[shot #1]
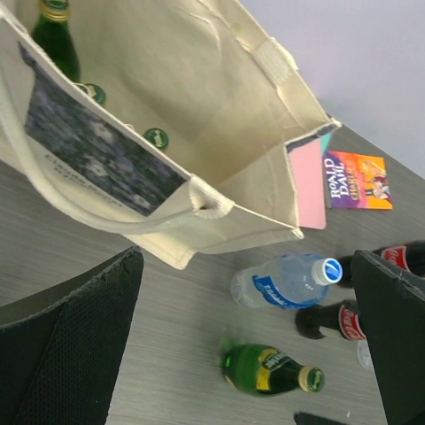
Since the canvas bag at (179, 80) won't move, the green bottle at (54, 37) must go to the right in the image to meet it.
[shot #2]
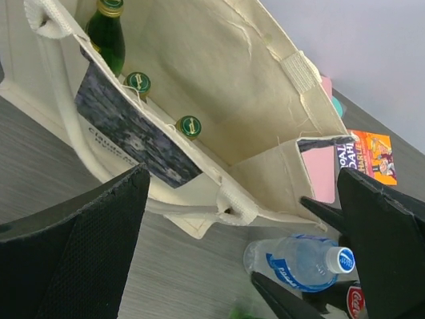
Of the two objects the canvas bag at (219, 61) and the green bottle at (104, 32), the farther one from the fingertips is the green bottle.
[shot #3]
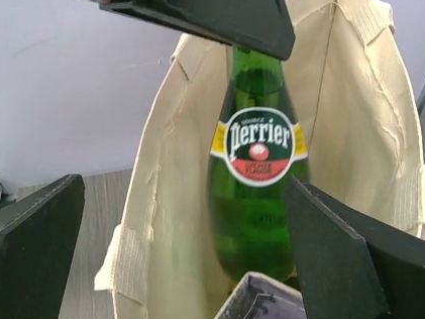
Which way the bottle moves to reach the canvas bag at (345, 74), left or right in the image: right.
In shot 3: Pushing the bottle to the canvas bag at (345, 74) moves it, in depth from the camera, farther
